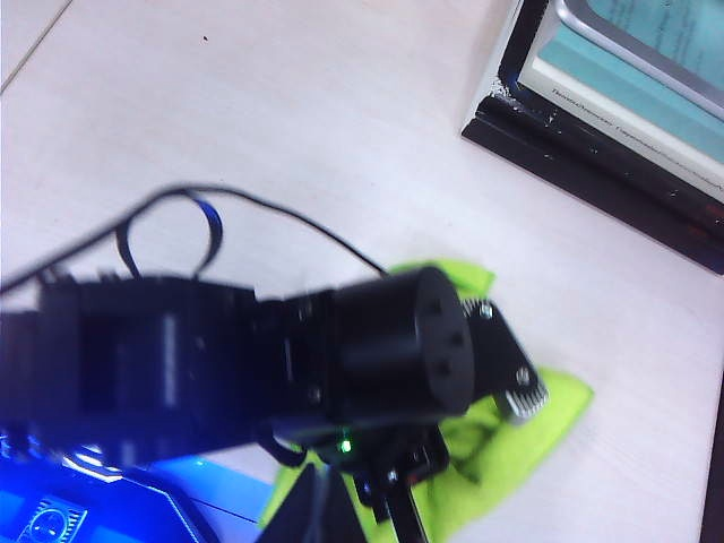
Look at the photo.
Question: The books at <634, 92> to pixel <20, 167>, how far? Report lengths in mm. Number only.
Answer: 456

Question: Could you work out the distance between pixel <510, 175> and pixel <6, 72>? Report lengths in mm. Number only.
Answer: 403

Question: Which is nearer to the camera, would you say: pixel <510, 175> or pixel <160, 337>?
Answer: pixel <160, 337>

